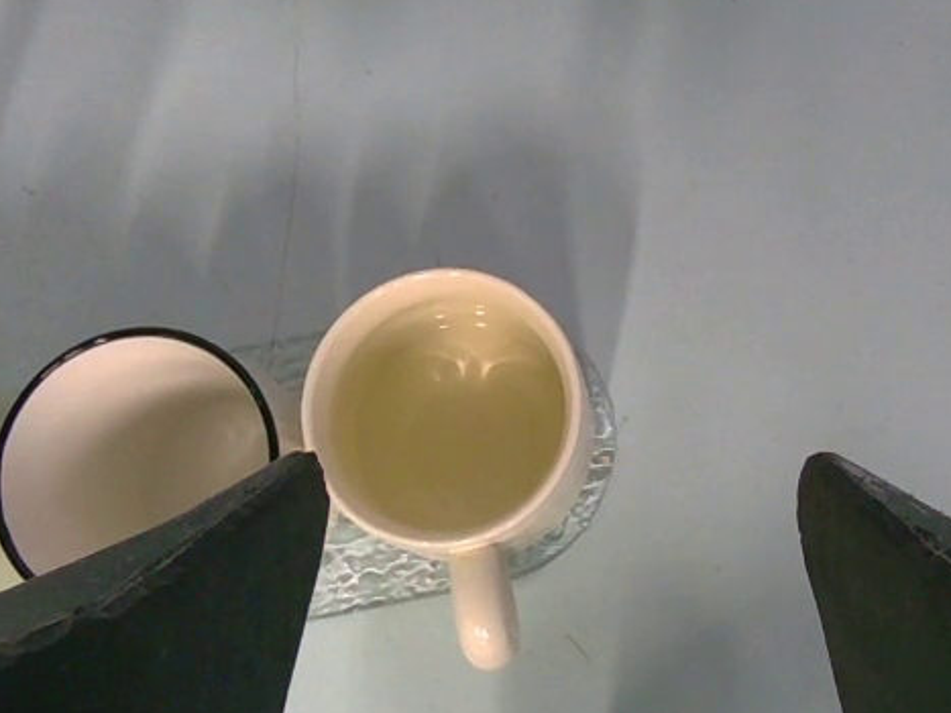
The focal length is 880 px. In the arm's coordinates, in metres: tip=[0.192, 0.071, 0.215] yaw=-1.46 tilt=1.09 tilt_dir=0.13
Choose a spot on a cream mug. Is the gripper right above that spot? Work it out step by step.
Cream mug: at (442, 394)
Where the gripper would land: (580, 513)
Error right in the picture ≈ -0.055 m
Error up in the picture ≈ 0.047 m
Picture right, in the arm's axes = (cos(yaw), sin(yaw)) = (cos(-1.46), sin(-1.46)) = (0.111, -0.994)
Picture up, in the arm's axes = (-sin(yaw), cos(yaw)) = (0.994, 0.111)
Move = error right · picture right + error up · picture up = -0.055 · (0.111, -0.994) + 0.047 · (0.994, 0.111) = (0.041, 0.060) m
Target = tip + move = (0.192, 0.071) + (0.041, 0.060) = (0.233, 0.131) m
Length of the move = √(0.041² + 0.060²) = 0.073 m
Lined up (within 0.02 m)? 0.073 ≥ 0.02, so no
